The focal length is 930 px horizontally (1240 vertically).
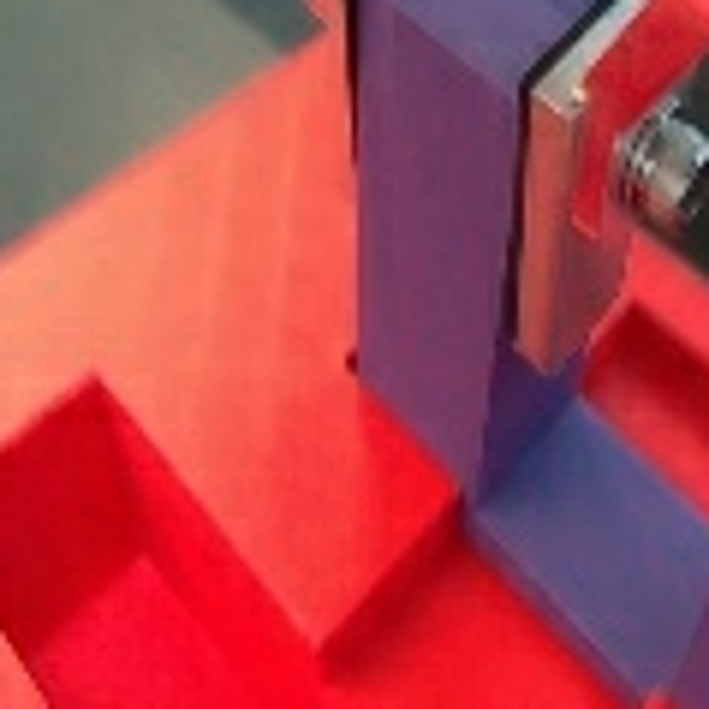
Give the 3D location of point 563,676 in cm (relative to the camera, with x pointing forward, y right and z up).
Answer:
(15.2, 3.5, -4.1)

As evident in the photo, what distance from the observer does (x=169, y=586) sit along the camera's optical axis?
0.203 meters

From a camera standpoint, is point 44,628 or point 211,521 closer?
point 211,521

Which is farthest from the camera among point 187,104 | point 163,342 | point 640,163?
point 187,104

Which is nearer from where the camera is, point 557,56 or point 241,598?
point 557,56

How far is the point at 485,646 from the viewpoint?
6.10 inches

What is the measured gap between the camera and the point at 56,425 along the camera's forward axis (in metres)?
0.175

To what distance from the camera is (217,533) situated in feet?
0.525

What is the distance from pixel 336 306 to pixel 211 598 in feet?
0.161

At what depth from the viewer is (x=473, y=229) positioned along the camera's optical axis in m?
0.133

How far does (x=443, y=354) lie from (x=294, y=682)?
0.051 m

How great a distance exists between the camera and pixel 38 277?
0.190 metres

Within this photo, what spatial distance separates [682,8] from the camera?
0.103 m

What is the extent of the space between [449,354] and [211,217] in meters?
0.070

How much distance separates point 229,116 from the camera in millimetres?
216

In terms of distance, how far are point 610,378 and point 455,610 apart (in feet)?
0.171

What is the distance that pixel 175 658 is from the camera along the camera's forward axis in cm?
19.5

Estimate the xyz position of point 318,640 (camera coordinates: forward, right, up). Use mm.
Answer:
(147, -6, -34)

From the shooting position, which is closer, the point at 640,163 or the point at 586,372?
the point at 640,163

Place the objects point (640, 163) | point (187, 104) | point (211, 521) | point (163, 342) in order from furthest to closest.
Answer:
1. point (187, 104)
2. point (163, 342)
3. point (211, 521)
4. point (640, 163)

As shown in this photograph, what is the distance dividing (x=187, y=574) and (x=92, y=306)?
0.044 meters

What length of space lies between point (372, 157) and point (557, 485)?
5.6 cm

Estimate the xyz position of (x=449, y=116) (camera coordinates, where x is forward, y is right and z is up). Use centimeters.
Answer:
(12.8, 1.3, 2.4)
